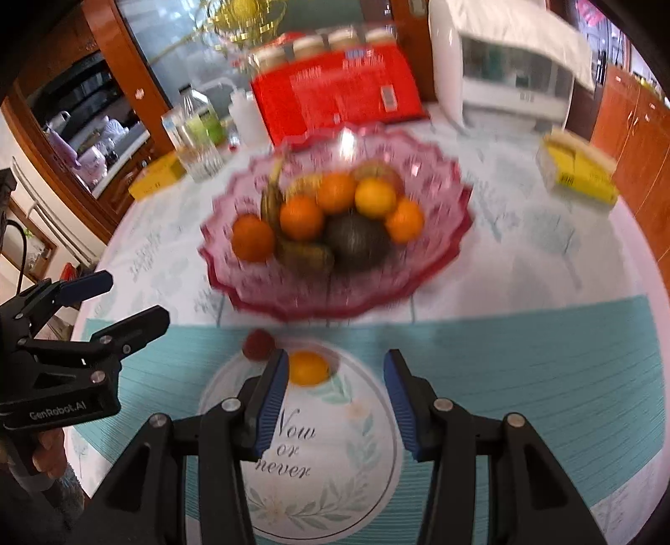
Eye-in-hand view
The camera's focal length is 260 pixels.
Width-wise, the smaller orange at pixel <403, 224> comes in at 3.1 cm.
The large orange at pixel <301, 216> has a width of 4.2 cm.
